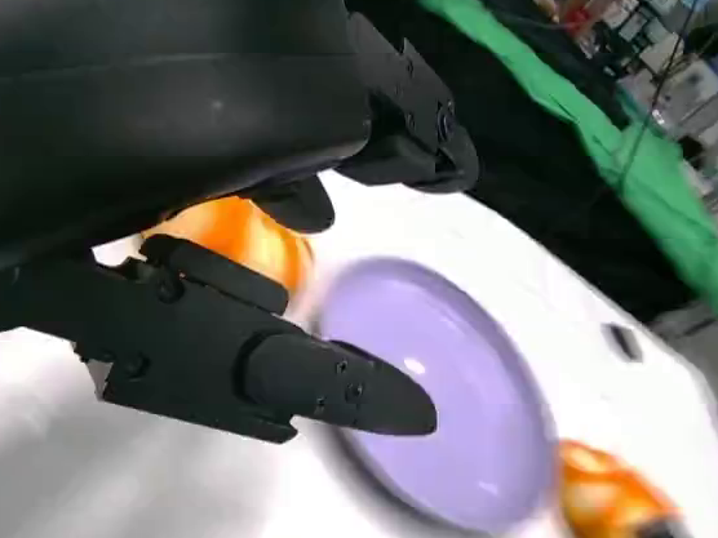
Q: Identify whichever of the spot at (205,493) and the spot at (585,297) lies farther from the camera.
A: the spot at (585,297)
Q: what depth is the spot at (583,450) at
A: 36.8 cm
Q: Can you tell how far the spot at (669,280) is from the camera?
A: 85.5 cm
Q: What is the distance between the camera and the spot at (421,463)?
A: 29.9 cm
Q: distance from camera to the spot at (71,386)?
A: 21.9 cm
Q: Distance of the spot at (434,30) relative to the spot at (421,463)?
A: 64.3 cm
